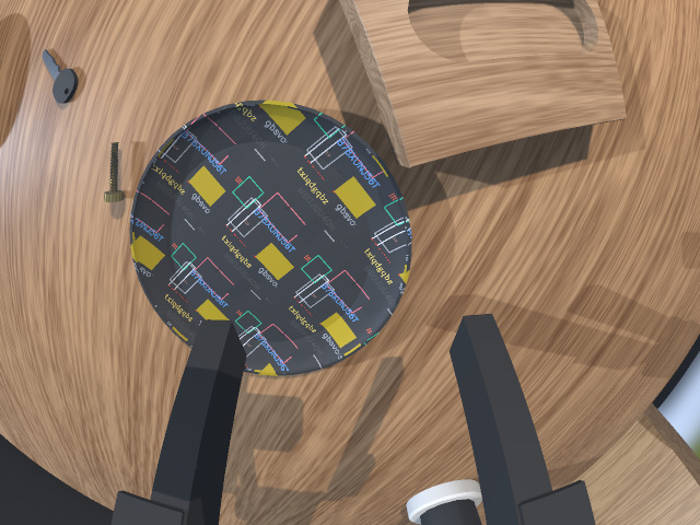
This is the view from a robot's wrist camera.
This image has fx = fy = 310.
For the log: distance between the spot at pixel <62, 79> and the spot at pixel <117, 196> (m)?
0.090 m.
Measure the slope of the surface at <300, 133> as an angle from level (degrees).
22 deg.
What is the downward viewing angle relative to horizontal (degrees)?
68 deg.
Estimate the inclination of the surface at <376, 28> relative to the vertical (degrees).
90 deg.
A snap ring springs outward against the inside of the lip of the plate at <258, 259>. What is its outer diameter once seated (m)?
0.143 m.
